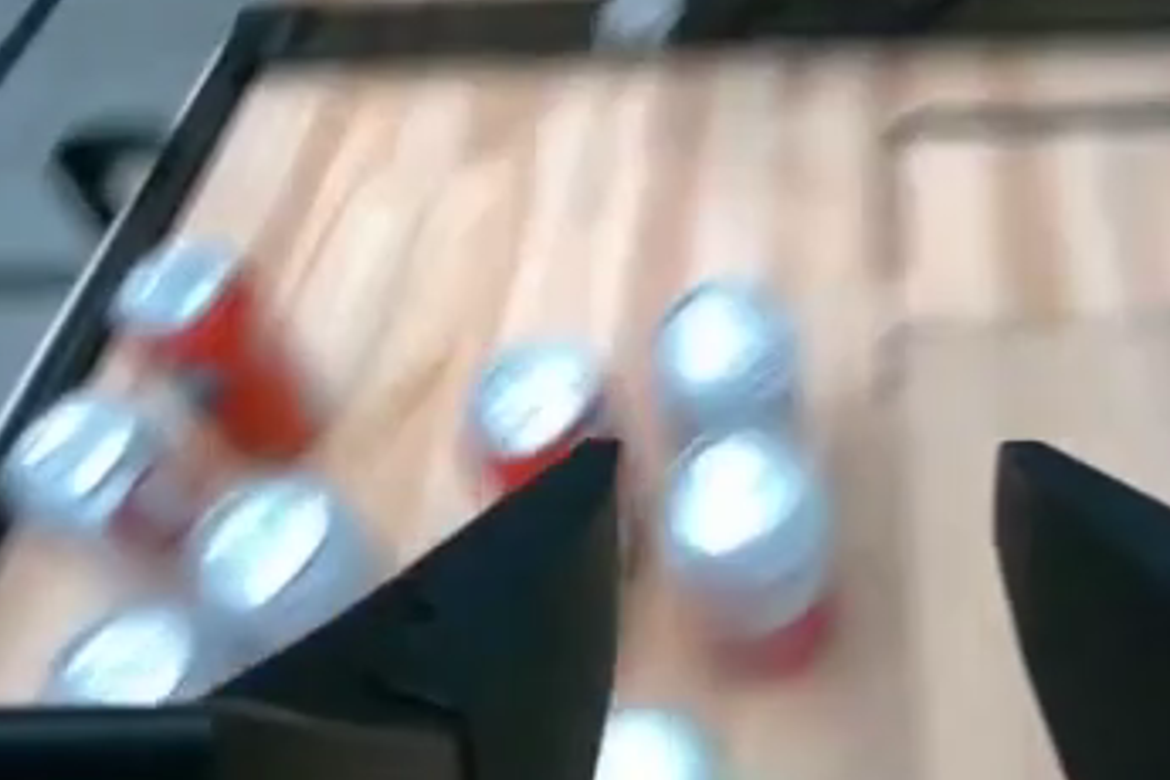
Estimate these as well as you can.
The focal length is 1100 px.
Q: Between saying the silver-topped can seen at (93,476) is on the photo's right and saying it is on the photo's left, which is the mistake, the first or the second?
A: the first
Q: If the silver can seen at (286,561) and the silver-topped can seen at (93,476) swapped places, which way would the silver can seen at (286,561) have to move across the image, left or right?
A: left
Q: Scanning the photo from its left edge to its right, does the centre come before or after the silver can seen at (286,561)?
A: after
